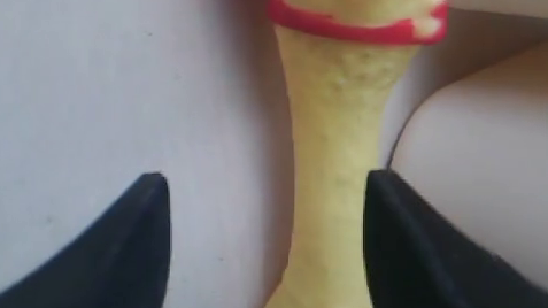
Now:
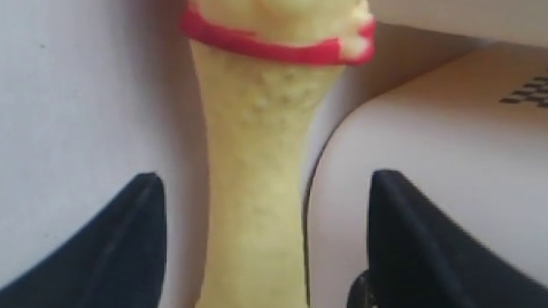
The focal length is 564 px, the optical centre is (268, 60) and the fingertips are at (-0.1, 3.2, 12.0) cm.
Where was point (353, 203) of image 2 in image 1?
[428, 182]
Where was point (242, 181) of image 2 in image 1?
[325, 154]
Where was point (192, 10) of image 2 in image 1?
out of view
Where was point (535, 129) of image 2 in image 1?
out of view
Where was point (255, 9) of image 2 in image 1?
out of view
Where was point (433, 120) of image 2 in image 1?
[510, 102]
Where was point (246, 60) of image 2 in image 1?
[326, 41]
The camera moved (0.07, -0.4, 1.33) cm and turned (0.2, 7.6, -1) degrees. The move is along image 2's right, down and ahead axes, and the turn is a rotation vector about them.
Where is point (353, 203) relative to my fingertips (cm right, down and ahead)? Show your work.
Same point in image 1: (428, 182)
Lens distortion: small
Without the rotation = (428, 182) rotated by (-0.2, -7.6, 1) degrees = (348, 183)
Disparity in y = 183 - 203 = -20 px
Pixels from centre = 183 - 60 = 123 px
Depth = (focal length × move down - pixels from centre × move ahead) / disparity = (564 × (-0.4) - 123 × 1.33) / (-20) = (-225.6 - 163.59) / (-20) = -389.19 / (-20) = 19.5 cm
Right of the camera = (x - centre x) × depth / focal length = (353 - 268) × 19.5 / 564 = 2.9 cm
Down from the camera = (y - centre y) × depth / focal length = (203 - 60) × 19.5 / 564 = 4.9 cm
Offset = (right, down, depth) - fingertips = (2.9, 4.9, 19.5) - (-0.1, 3.2, 12.0) = (3.0, 1.7, 7.5) cm
Between the fingers? no
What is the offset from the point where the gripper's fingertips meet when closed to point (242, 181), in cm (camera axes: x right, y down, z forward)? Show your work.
Same point in image 1: (325, 154)
Lens distortion: small
Without the rotation = (325, 154) rotated by (-0.2, -7.6, 1) degrees = (248, 156)
Disparity in y = 156 - 181 = -25 px
Pixels from centre = 156 - 60 = 96 px
Depth = (focal length × move down - pixels from centre × move ahead) / disparity = (564 × (-0.4) - 96 × 1.33) / (-25) = (-225.6 - 127.68) / (-25) = -353.28 / (-25) = 14.1 cm
Right of the camera = (x - centre x) × depth / focal length = (242 - 268) × 14.1 / 564 = -0.6 cm
Down from the camera = (y - centre y) × depth / focal length = (181 - 60) × 14.1 / 564 = 3.0 cm
Offset = (right, down, depth) - fingertips = (-0.6, 3.0, 14.1) - (-0.1, 3.2, 12.0) = (-0.5, -0.2, 2.1) cm
Between the fingers? no
